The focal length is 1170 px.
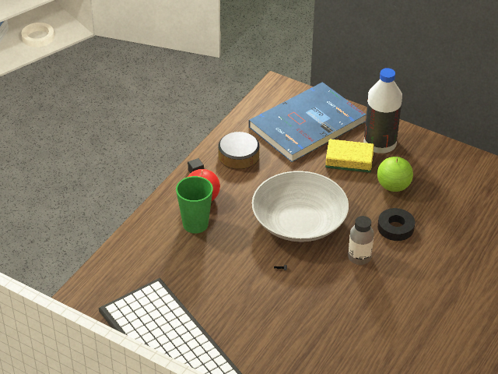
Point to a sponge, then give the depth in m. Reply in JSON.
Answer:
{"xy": [349, 156], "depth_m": 2.397}

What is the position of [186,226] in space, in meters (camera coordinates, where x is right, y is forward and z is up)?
(-0.121, 2.267, -0.076)

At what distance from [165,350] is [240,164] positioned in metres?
0.496

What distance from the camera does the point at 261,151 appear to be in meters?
2.449

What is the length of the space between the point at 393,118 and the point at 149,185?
120.6 cm

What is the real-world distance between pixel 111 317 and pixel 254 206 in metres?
0.363

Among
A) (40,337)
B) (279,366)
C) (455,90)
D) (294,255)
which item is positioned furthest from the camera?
(455,90)

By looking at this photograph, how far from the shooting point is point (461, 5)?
2.545 metres

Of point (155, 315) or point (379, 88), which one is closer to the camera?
point (155, 315)

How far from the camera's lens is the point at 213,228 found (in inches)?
89.90

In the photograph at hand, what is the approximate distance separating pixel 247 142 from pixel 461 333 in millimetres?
611

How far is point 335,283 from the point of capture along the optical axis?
85.91 inches

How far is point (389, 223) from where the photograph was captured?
2271 mm

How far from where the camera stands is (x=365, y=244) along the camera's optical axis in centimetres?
217.9

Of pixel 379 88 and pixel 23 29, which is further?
pixel 23 29

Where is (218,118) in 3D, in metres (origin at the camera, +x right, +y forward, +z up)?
(-0.096, 3.655, 0.212)

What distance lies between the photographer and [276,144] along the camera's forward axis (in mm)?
2447

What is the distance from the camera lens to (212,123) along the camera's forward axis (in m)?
3.639

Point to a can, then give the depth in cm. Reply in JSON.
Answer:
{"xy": [238, 150], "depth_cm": 239.7}
